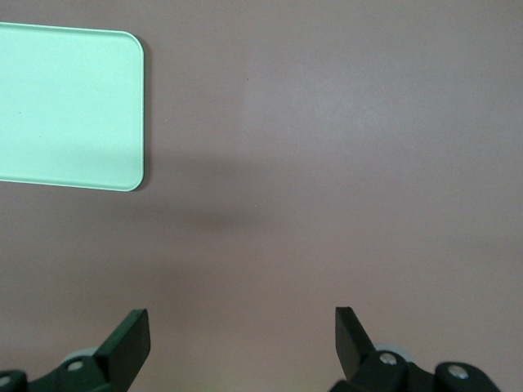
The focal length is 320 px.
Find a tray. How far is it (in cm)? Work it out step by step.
Pixel: (71, 82)
Edges: (71, 28), (71, 185)
Size in the image = 185 - 28 = 157 px
Real size: about 26.7 cm
Depth = focal length * real size / size in the image = 320 * 26.7 / 157 = 54.4 cm
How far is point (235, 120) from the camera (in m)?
0.539
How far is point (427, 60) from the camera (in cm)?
50.4
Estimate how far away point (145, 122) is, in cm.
54.7
